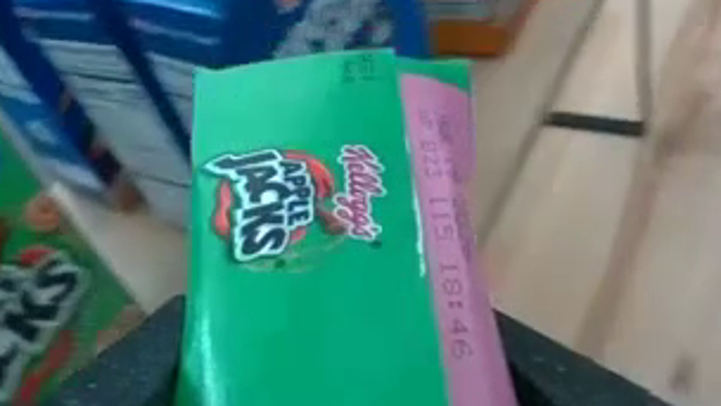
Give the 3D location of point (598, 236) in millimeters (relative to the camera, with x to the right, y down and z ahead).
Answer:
(125, 18, 431)

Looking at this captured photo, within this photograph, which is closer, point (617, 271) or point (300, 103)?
point (300, 103)

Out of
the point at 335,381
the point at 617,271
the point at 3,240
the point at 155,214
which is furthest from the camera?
the point at 617,271

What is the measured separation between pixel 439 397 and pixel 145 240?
0.25 meters

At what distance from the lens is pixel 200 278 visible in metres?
0.09

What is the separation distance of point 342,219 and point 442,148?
18 millimetres

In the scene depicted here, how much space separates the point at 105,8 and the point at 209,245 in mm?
141

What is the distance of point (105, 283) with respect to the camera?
0.748 ft

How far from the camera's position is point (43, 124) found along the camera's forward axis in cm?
28.2

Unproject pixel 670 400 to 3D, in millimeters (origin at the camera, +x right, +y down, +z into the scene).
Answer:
(137, 88, 367)

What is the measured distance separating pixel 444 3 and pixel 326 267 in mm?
239

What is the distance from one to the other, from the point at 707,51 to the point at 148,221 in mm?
366

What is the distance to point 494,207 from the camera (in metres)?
0.28

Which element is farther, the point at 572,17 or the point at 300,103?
the point at 572,17

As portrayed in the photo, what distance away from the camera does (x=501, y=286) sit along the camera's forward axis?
1.396ft

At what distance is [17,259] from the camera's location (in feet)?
0.64

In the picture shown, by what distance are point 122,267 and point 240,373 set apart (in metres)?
0.23

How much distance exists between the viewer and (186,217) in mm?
287

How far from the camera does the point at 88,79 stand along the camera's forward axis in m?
0.23

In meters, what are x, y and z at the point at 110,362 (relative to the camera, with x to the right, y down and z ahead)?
(-0.027, 0.017, 0.080)

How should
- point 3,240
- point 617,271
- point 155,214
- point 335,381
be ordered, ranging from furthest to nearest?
point 617,271, point 155,214, point 3,240, point 335,381

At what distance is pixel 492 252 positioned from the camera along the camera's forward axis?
44.1 centimetres

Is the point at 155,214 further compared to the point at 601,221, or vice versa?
the point at 601,221
